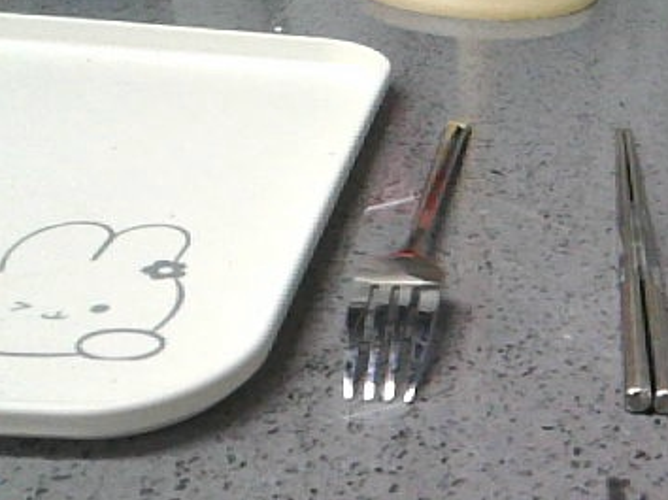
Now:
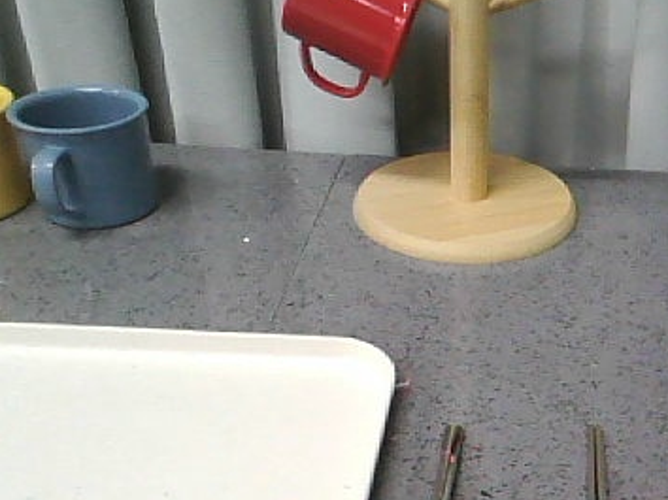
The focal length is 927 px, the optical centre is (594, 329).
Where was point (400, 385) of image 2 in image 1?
[398, 90]
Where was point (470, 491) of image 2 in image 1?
[479, 169]
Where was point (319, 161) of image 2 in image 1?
out of view
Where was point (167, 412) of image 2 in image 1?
[123, 93]
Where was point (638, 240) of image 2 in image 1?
[667, 14]
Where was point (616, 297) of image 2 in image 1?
[643, 48]
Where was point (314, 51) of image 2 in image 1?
out of view
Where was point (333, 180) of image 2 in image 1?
out of view
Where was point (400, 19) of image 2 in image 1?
out of view
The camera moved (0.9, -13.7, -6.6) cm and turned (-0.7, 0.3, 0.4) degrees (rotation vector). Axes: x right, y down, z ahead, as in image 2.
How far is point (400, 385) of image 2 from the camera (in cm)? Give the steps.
Match in image 1: (398, 90)
Lens distortion: small
Corrected for the turn = (398, 90) rotated by (0.7, -0.3, -0.4) degrees = (391, 79)
Disparity in y = 79 - 385 = -306 px
Pixels from centre = 79 - 329 = -250 px
Depth = (focal length · move down - pixels from centre · move ahead) / disparity = (927 · (-13.7) - (-250) · (-6.6)) / (-306) = (-12699.9 - 1650) / (-306) = -14349.9 / (-306) = 46.9 cm
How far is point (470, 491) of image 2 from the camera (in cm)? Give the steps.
Match in image 1: (479, 169)
Lens distortion: small
Corrected for the turn = (479, 169) rotated by (0.7, -0.3, -0.4) degrees = (473, 158)
Disparity in y = 158 - 491 = -333 px
Pixels from centre = 158 - 329 = -171 px
Depth = (focal length · move down - pixels from centre · move ahead) / disparity = (927 · (-13.7) - (-171) · (-6.6)) / (-333) = (-12699.9 - 1128.6) / (-333) = -13828.5 / (-333) = 41.5 cm
